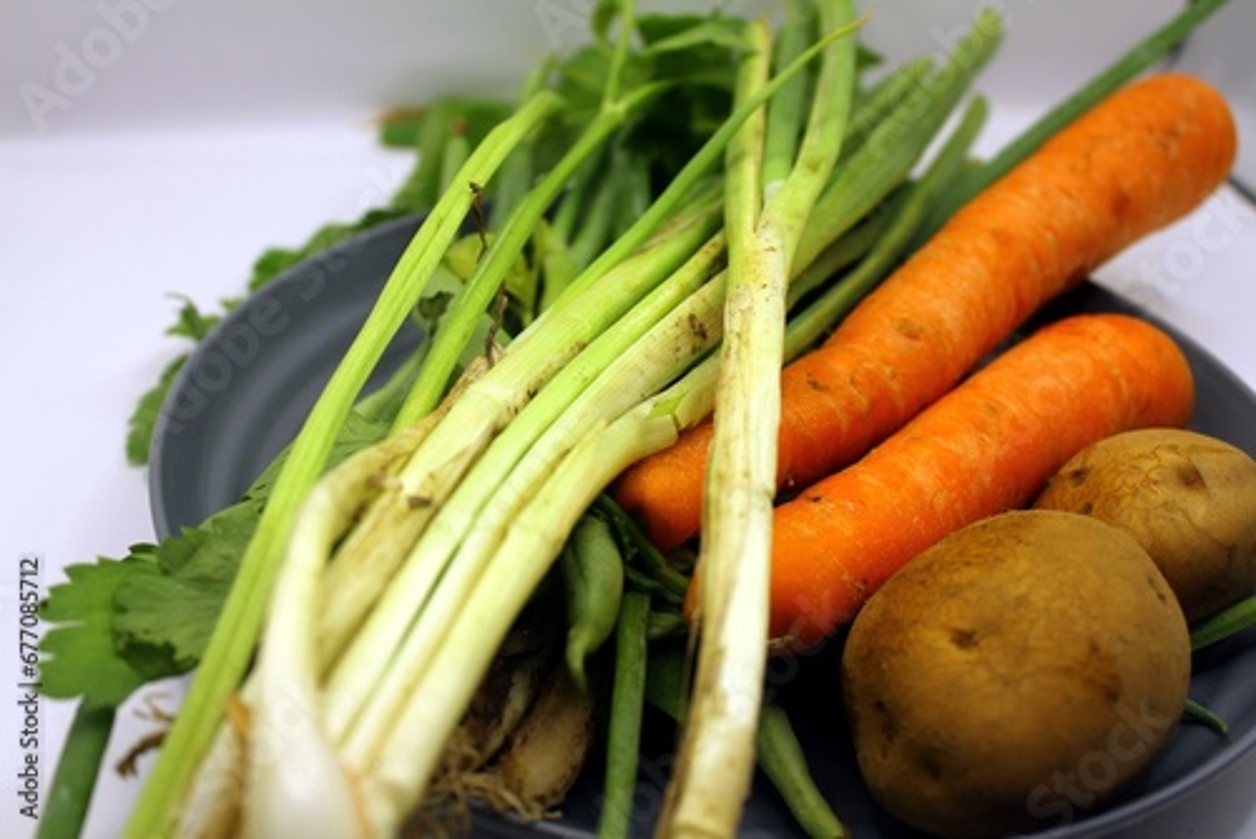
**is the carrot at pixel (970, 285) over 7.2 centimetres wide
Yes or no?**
No.

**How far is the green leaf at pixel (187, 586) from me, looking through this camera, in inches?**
13.8

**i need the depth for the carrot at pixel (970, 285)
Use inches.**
18.2

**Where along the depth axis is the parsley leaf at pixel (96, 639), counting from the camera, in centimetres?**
34.3

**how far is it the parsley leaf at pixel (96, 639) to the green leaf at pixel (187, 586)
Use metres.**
0.019

